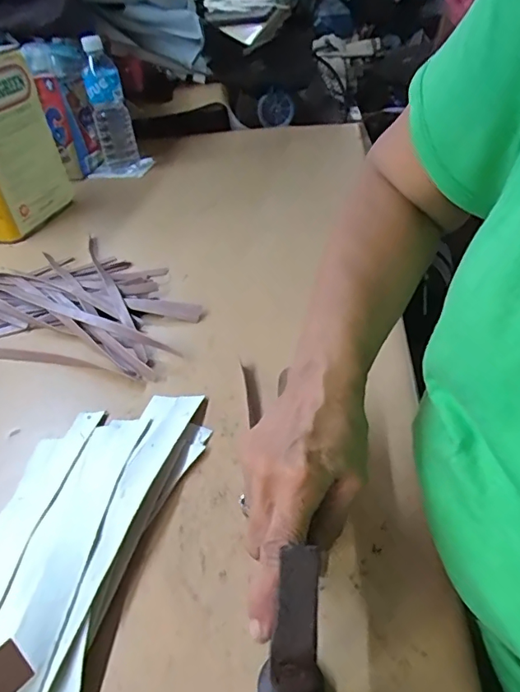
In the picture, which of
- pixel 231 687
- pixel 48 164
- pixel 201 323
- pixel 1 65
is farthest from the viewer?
pixel 48 164

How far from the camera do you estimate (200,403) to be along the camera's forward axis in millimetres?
412

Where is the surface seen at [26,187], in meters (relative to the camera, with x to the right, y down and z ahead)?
(-0.327, -0.222, 0.688)

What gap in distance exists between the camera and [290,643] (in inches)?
8.15

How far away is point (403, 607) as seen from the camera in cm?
27.8

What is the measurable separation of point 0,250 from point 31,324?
0.213 m

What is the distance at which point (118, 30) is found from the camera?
845 millimetres

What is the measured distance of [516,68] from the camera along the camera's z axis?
24.5cm

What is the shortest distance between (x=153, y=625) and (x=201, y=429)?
5.78 inches

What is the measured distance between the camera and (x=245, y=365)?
450mm

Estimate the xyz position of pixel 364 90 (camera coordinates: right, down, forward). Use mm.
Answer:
(379, -930, 1785)

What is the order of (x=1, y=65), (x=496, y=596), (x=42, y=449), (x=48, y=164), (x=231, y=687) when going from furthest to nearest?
(x=48, y=164)
(x=1, y=65)
(x=42, y=449)
(x=231, y=687)
(x=496, y=596)

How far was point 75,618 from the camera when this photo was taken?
0.274m

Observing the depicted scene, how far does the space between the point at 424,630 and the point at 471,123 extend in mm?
280

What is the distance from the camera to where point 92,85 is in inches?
30.42

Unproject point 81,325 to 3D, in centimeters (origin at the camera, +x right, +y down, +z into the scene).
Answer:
(-18.3, -2.1, 50.1)

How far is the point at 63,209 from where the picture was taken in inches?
30.35

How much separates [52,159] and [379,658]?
801 mm

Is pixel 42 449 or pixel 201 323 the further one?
pixel 201 323

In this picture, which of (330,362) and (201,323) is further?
(201,323)

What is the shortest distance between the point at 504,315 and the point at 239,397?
0.252m

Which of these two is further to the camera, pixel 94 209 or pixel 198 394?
pixel 94 209

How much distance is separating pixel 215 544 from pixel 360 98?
1.821 m
